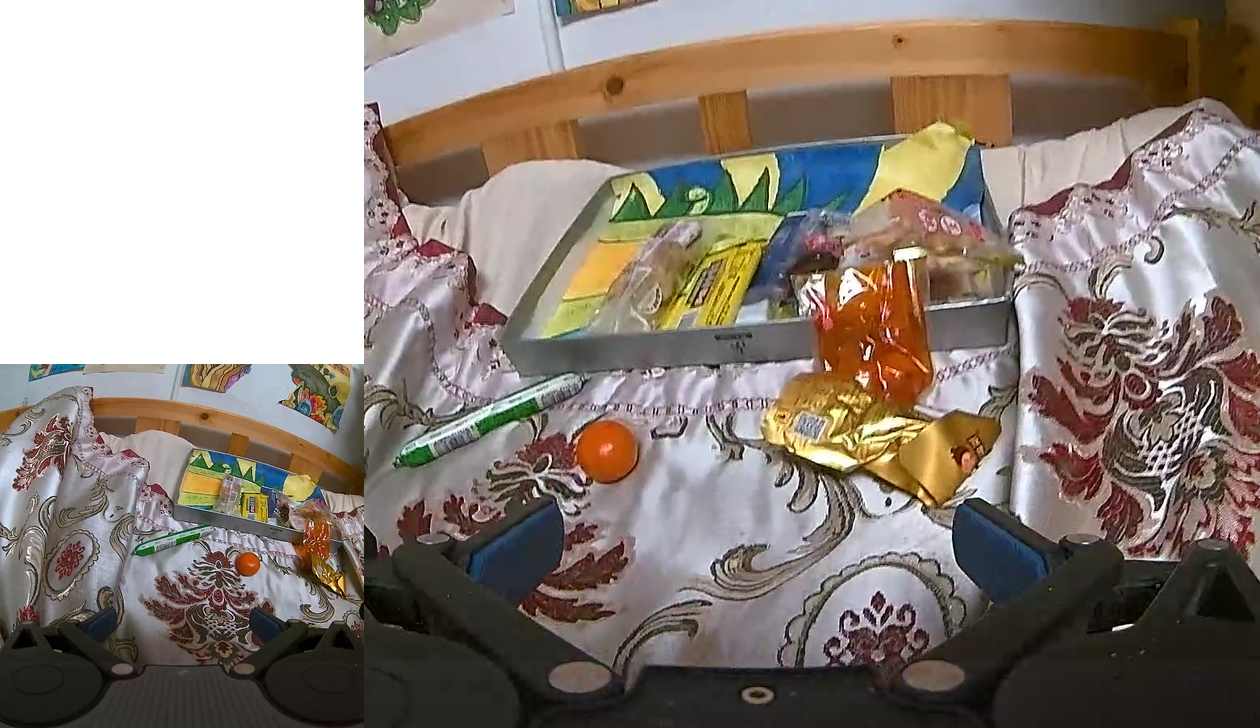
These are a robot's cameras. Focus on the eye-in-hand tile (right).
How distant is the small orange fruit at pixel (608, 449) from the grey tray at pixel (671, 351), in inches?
Around 3.7 inches, point to point.
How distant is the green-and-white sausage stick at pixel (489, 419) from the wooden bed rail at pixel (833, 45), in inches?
Around 17.2 inches, point to point.
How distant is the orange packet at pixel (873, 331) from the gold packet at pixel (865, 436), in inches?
Around 2.8 inches, point to point.
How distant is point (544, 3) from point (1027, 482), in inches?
Around 26.6 inches, point to point.
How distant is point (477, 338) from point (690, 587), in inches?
Around 11.8 inches, point to point.
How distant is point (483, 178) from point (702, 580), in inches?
Around 22.7 inches, point to point.
